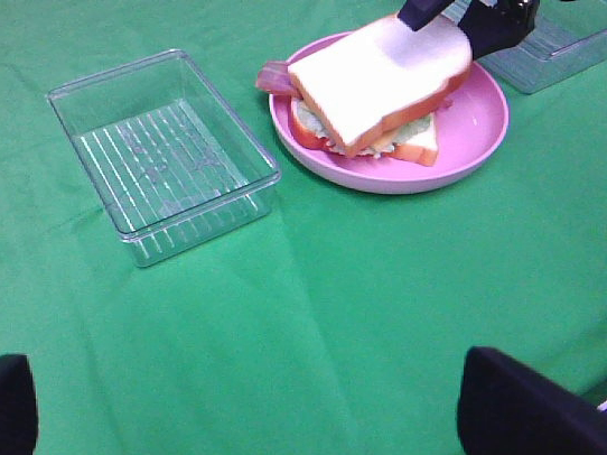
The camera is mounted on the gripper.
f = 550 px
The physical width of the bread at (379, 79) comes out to 9.4cm.
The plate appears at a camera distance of 51.1cm.
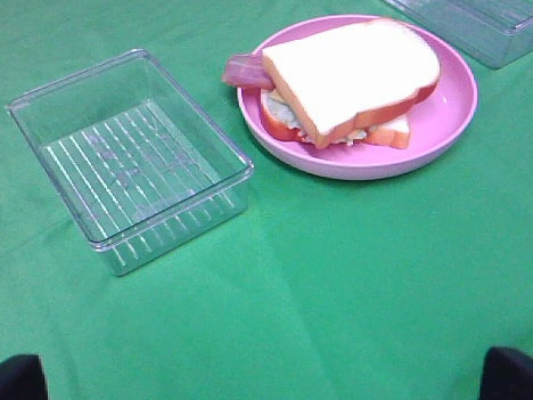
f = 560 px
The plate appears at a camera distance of 50.5cm.
